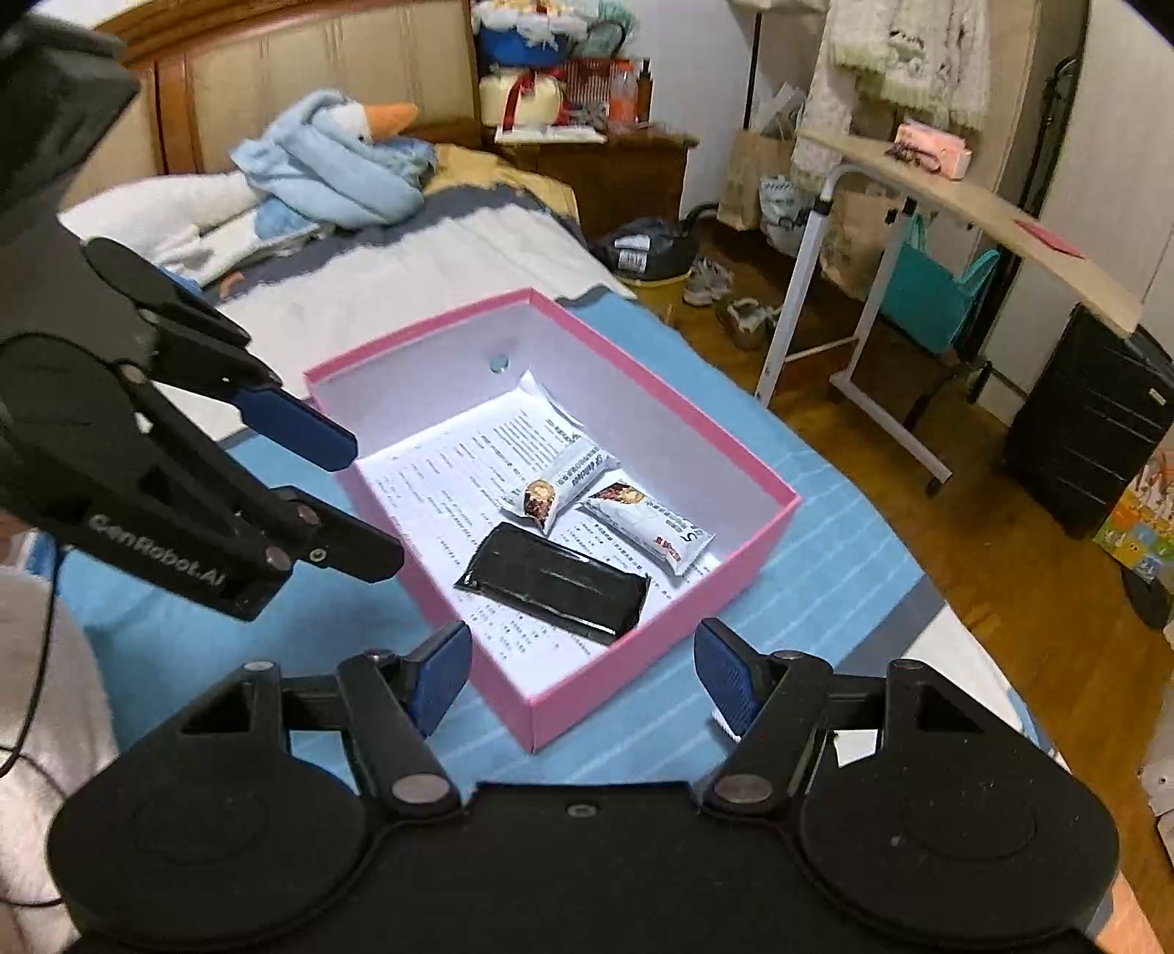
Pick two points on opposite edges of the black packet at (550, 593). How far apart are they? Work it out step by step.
Real span: about 5.7 cm
Opposite edges: (540, 619), (568, 547)
Span in the image = sqrt((568 - 540)^2 + (619 - 547)^2) = 77 px
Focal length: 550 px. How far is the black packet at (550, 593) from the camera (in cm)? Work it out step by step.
Distance from the camera = focal length * real span / span in the image = 550 * 5.7 / 77 = 40.7 cm
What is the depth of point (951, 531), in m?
1.013
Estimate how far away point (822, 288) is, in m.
1.589
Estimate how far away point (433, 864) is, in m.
0.044
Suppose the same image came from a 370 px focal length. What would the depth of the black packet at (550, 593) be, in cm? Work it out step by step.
Distance from the camera = focal length * real span / span in the image = 370 * 5.7 / 77 = 27.4 cm
